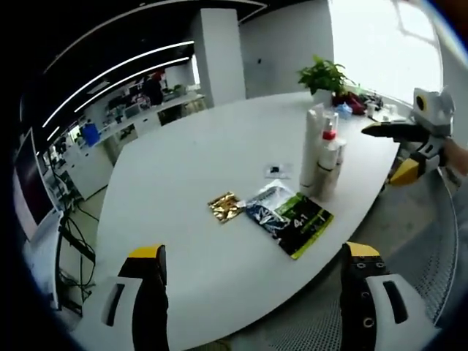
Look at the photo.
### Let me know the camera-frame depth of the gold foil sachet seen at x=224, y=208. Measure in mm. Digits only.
314

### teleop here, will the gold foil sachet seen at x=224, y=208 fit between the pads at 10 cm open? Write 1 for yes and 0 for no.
1

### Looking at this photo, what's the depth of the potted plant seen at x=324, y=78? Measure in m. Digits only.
0.714

